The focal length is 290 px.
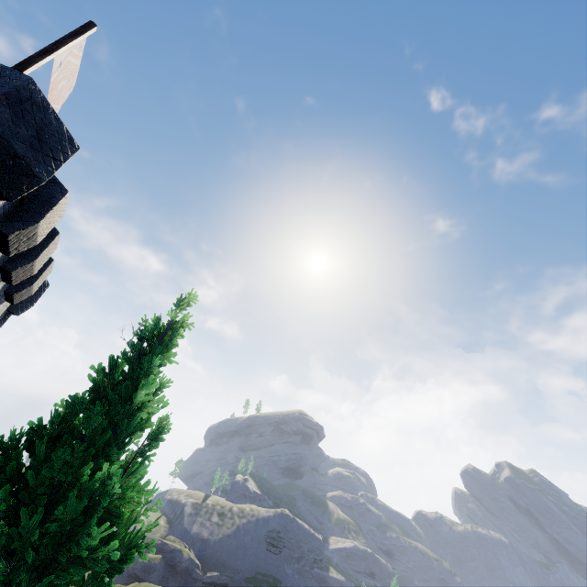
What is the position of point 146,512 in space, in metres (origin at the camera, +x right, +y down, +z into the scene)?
(-1.77, 2.63, 3.53)

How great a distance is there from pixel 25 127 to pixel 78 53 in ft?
17.3

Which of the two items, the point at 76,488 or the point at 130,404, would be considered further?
the point at 130,404

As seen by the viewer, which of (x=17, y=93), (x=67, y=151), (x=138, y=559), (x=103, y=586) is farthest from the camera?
(x=138, y=559)

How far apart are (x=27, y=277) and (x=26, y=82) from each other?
6782mm

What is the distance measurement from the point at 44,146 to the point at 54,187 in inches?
87.6

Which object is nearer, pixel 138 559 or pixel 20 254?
pixel 20 254

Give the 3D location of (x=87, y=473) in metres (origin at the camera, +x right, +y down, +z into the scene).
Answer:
(-1.93, 1.69, 2.75)

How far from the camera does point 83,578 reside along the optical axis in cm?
316

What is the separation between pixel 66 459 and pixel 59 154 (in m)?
5.97

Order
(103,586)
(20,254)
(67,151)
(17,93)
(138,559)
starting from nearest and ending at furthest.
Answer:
(103,586) < (17,93) < (67,151) < (20,254) < (138,559)

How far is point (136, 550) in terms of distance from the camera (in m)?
3.30

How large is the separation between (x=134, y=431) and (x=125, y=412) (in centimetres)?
32

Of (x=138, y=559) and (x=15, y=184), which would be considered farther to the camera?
(x=138, y=559)

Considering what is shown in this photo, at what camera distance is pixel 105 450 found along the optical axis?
3.42 meters

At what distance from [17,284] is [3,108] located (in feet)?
25.5

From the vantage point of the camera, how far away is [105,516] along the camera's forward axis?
10.7 ft

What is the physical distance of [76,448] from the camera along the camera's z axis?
275cm

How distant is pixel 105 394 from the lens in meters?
3.82

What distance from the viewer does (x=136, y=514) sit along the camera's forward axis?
3639 millimetres

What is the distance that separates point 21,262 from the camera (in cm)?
857

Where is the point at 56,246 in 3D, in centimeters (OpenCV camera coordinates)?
(-810, -161, 1002)

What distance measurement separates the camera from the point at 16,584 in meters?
2.52
